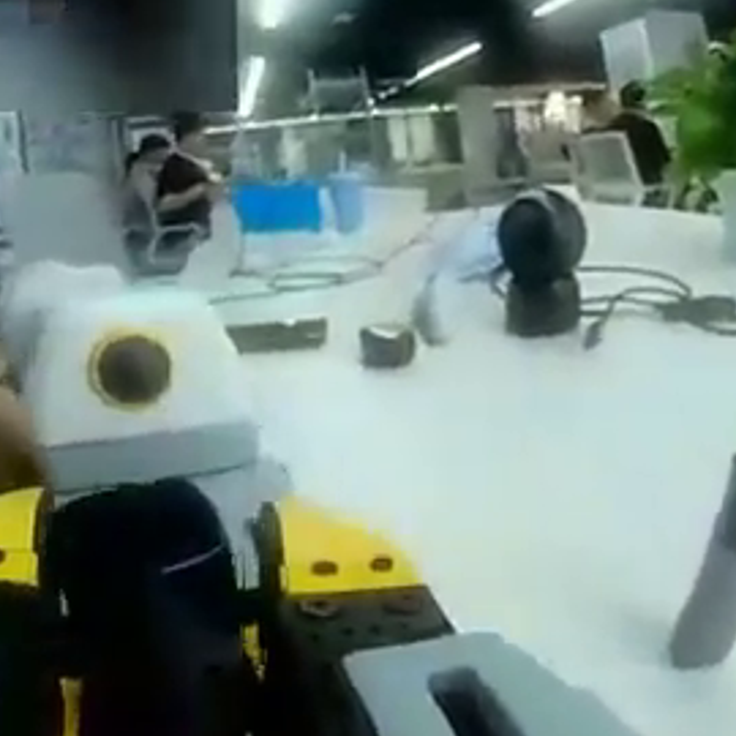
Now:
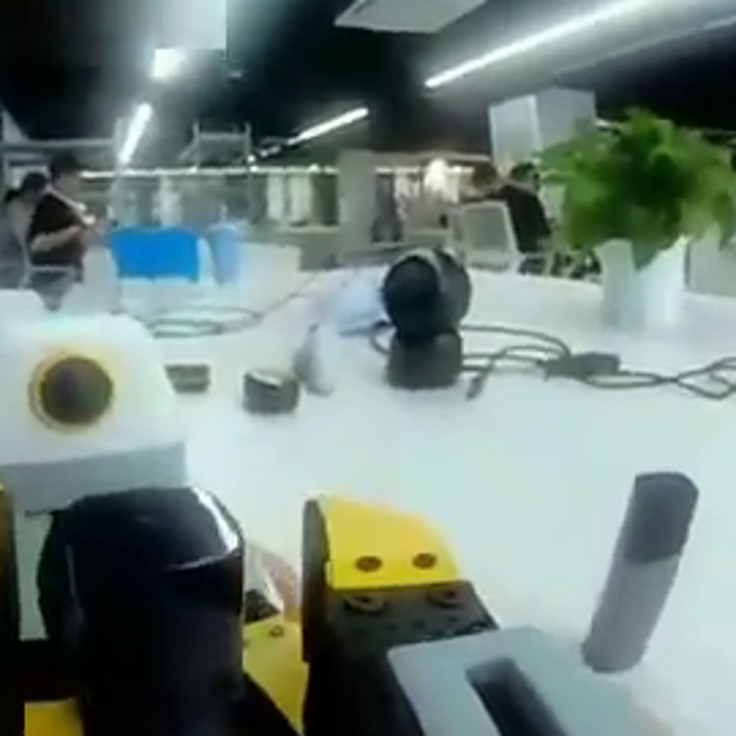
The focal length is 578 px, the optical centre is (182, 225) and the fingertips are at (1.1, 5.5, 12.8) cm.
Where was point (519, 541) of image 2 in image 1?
[625, 508]
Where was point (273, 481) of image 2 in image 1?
[384, 440]
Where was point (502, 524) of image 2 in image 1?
[610, 490]
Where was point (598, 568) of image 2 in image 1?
[698, 544]
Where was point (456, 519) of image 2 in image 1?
[560, 484]
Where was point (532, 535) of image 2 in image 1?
[637, 503]
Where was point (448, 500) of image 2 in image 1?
[557, 462]
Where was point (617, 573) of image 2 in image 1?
[712, 559]
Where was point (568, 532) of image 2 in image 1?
[673, 501]
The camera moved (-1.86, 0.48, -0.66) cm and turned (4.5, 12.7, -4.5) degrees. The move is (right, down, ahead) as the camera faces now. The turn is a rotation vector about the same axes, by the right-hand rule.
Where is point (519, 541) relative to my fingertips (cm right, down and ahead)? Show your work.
Match in image 1: (625, 508)
Lens distortion: too large to triangulate
Estimated depth ≈ 23.4 cm
Right of the camera ≈ 17.9 cm
Down from the camera ≈ 16.8 cm
Offset = (right, down, depth) - fingertips = (17.9, 16.8, 23.4) - (1.1, 5.5, 12.8) = (16.8, 11.3, 10.6) cm
Would closing now pinch that exact spot? no
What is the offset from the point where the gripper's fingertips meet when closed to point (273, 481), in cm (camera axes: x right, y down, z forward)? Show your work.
Match in image 1: (384, 440)
Lens distortion: too large to triangulate
Estimated depth ≈ 35.5 cm
Right of the camera ≈ 6.1 cm
Down from the camera ≈ 17.0 cm
Offset = (right, down, depth) - fingertips = (6.1, 17.0, 35.5) - (1.1, 5.5, 12.8) = (5.0, 11.5, 22.7) cm
Would closing now pinch that exact spot? no
